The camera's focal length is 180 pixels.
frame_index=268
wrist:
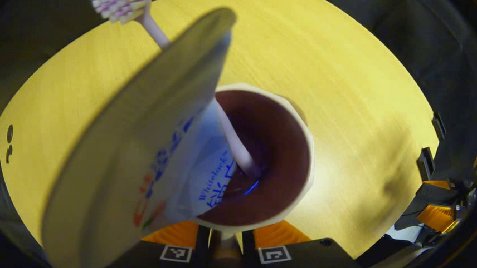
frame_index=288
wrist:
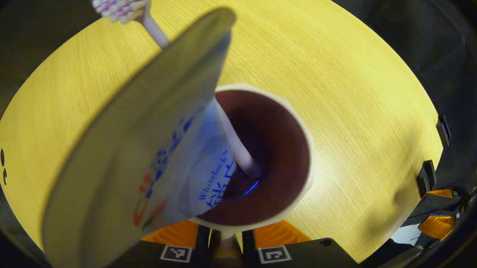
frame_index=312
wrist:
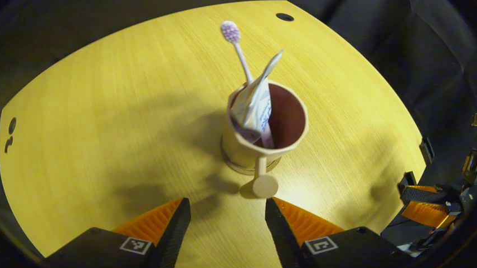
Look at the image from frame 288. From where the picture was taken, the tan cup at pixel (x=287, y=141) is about 10.8 cm away.
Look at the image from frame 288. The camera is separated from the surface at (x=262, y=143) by 14.0 cm.
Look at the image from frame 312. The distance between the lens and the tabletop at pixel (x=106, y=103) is 23.6 cm.
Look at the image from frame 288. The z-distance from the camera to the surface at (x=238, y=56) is 21.1 cm.
